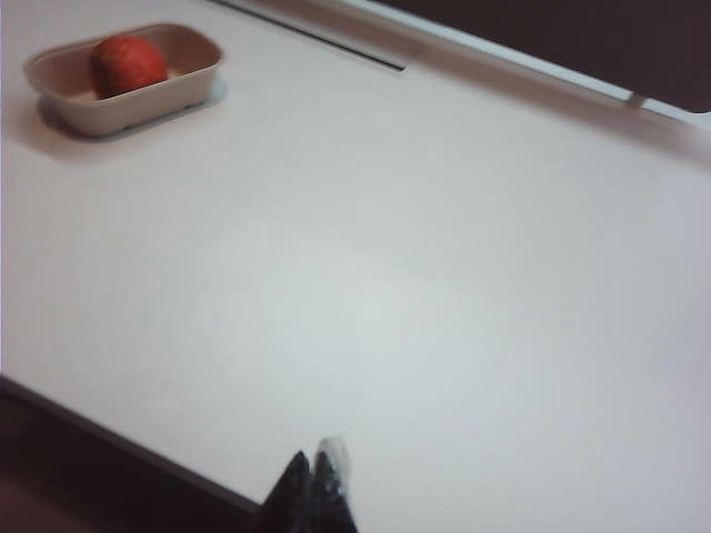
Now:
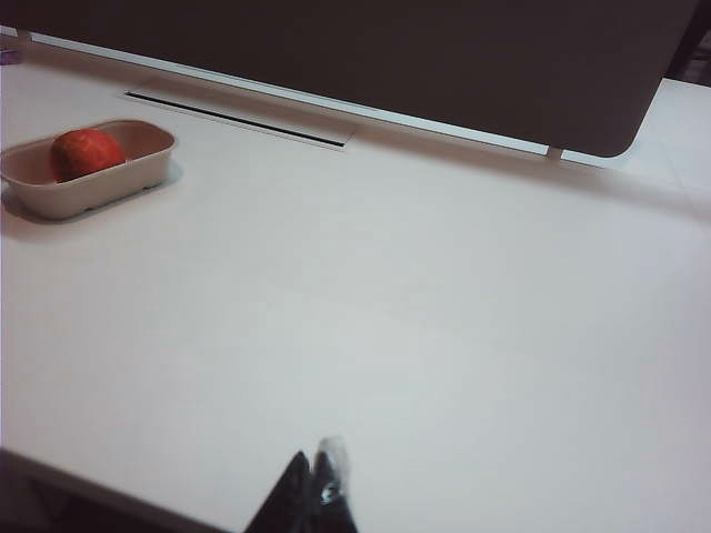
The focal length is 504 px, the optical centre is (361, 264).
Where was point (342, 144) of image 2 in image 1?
[402, 69]
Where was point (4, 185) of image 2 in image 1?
[39, 95]
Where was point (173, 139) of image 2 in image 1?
[220, 53]
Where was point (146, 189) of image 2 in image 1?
[188, 108]
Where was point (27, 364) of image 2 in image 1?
[63, 304]
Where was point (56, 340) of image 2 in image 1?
[92, 278]
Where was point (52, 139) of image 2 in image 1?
[93, 43]
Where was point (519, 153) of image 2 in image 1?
[596, 96]
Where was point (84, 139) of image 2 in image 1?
[126, 49]
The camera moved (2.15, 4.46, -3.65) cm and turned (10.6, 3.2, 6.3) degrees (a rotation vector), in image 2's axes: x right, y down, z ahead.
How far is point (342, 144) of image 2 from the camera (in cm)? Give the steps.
In image 1: (402, 69)
Lens distortion: small
Without the rotation = (402, 69) rotated by (-10.6, -3.2, -6.3) degrees = (357, 169)
Shift in y = 169 - 144 = 25 px
Pixels from centre = 169 - 264 = -95 px
Depth = (focal length · move down - pixels from centre · move ahead) / shift = (504 · 4.46 - (-95) · (-3.65)) / 25 = (2247.84 - 346.75) / 25 = 1901.09 / 25 = 76.0 cm
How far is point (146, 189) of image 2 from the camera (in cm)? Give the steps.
In image 1: (188, 108)
Lens distortion: small
Without the rotation = (188, 108) rotated by (-10.6, -3.2, -6.3) degrees = (152, 224)
Shift in y = 224 - 189 = 35 px
Pixels from centre = 224 - 264 = -40 px
Depth = (focal length · move down - pixels from centre · move ahead) / shift = (504 · 4.46 - (-40) · (-3.65)) / 35 = (2247.84 - 146) / 35 = 2101.84 / 35 = 60.1 cm
